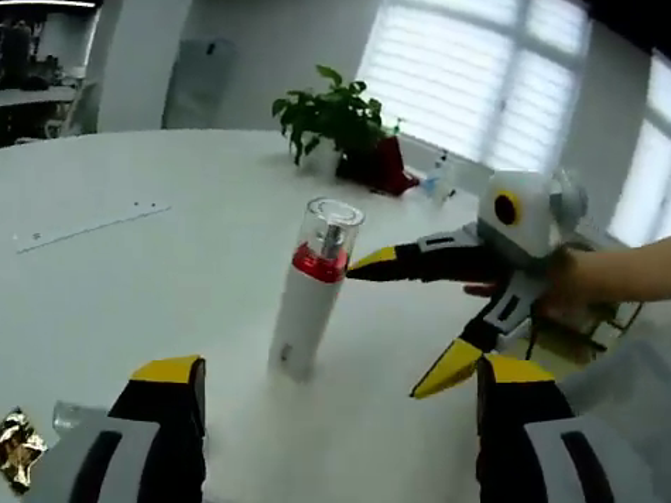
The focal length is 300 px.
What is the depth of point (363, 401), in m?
0.256
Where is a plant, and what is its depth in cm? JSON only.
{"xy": [338, 115], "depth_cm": 86.4}
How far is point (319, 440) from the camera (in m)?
0.205
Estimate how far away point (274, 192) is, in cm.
70.2
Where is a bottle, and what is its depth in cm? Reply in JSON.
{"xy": [331, 223], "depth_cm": 20.5}
